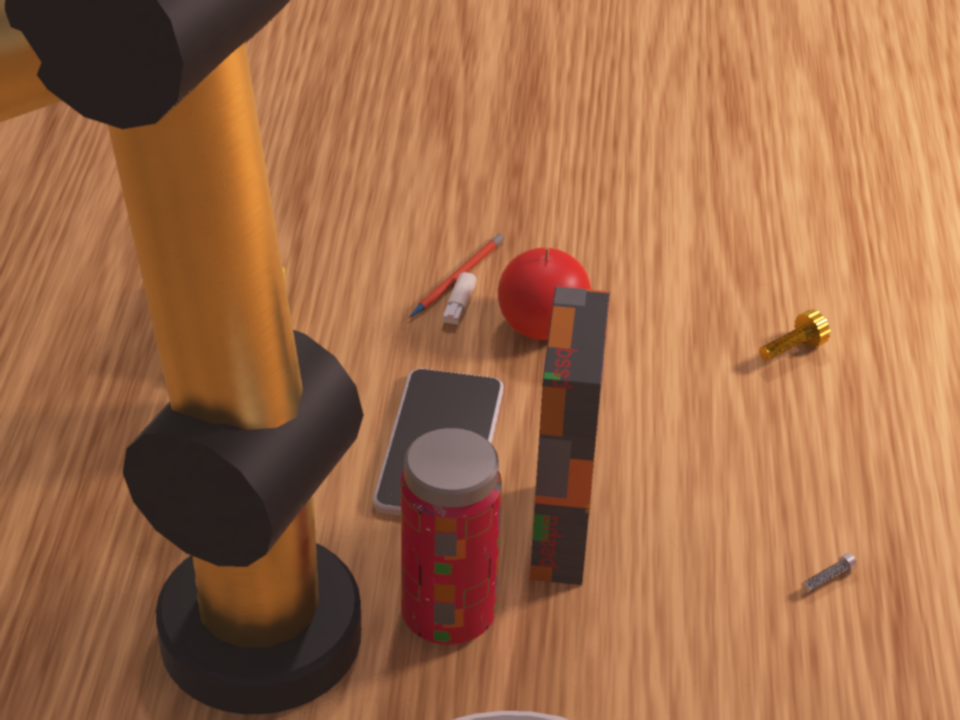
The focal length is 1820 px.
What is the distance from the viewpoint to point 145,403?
133.9 centimetres

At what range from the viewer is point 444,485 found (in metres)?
1.083

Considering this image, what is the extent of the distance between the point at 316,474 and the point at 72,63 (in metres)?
0.293

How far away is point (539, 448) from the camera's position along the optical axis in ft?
3.730

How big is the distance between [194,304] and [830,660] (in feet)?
1.602

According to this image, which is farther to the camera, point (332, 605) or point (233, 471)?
point (332, 605)

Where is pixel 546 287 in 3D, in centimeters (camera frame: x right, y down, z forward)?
(5.0, -5.4, 136.0)

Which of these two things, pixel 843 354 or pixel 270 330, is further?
pixel 843 354

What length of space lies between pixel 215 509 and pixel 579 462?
24.3 centimetres

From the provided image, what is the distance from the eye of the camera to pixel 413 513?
1102mm

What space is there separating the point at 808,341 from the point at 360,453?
1.186ft

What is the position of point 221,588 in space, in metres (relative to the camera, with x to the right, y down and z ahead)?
(-0.155, 0.137, 1.093)

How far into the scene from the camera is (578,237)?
4.939ft

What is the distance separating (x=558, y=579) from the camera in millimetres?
1213

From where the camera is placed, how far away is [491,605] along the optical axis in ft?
3.827

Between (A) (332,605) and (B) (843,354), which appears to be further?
(B) (843,354)

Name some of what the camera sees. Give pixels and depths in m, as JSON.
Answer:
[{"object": "bolt", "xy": [830, 572], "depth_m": 1.217}, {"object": "jar", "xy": [450, 535], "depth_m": 1.100}]

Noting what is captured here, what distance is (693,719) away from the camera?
1.134 m
